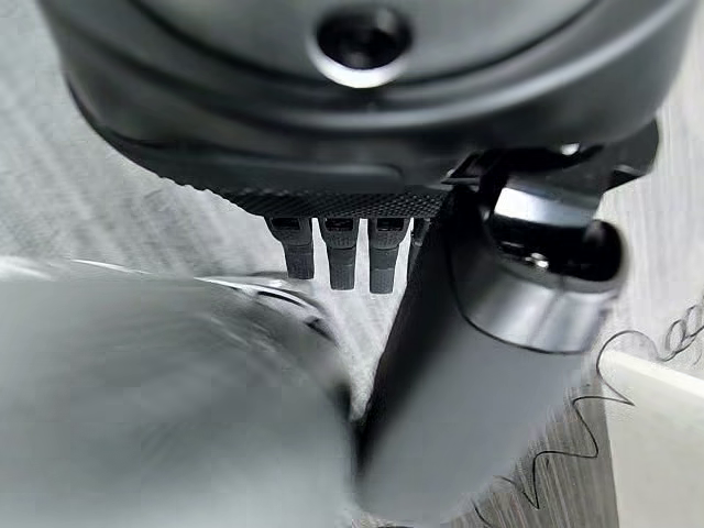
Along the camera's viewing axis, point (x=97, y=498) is 2.6 inches out.
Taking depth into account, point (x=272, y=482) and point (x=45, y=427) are 2.0 inches apart.
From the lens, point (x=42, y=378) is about 3.2 inches away.
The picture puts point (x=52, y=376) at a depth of 3.3 inches.
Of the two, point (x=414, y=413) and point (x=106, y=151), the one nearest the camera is point (x=414, y=413).
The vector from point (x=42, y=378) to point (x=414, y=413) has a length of 3.6 inches.
